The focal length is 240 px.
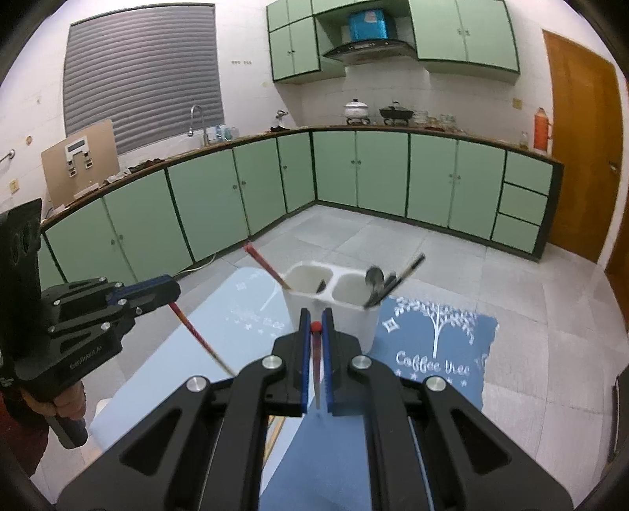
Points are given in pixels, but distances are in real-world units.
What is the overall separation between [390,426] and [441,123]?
6.400 feet

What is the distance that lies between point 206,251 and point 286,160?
1.005 m

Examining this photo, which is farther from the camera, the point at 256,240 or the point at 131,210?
the point at 256,240

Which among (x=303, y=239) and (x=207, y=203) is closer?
(x=207, y=203)

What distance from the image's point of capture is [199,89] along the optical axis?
1555 millimetres

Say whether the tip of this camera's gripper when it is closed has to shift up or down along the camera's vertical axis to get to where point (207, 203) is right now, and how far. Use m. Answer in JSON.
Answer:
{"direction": "up", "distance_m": 0.400}

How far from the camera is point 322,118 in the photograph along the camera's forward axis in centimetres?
246.4

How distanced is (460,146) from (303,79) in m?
1.812

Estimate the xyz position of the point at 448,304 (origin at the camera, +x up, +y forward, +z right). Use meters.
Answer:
(-0.245, 1.107, 0.691)

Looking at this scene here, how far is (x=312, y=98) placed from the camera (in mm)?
2395

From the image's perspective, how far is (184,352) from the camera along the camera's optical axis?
0.393m

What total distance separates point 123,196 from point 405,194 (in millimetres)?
1990

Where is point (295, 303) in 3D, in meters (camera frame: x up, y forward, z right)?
(-0.069, 0.357, -0.030)

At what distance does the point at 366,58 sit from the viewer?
167.7 centimetres

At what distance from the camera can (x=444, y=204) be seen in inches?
63.61

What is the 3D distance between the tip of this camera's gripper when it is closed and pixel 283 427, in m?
0.255

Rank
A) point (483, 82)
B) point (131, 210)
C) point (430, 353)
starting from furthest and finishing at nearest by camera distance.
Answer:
point (483, 82)
point (131, 210)
point (430, 353)

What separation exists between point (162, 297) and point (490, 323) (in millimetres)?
561

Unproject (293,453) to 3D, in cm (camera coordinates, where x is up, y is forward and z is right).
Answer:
(-26.1, 24.1, -3.0)

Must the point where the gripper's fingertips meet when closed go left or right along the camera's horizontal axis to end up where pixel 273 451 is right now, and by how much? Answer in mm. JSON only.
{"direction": "left", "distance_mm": 58}

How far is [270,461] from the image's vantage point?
23.0cm

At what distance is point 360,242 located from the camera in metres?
1.713

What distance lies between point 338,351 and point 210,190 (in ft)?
5.342

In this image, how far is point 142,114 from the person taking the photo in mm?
1281

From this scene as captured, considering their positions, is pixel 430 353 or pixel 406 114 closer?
pixel 430 353

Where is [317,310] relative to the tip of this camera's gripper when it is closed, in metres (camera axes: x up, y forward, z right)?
(-0.041, 0.219, 0.001)

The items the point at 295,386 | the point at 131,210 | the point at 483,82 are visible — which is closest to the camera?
the point at 295,386
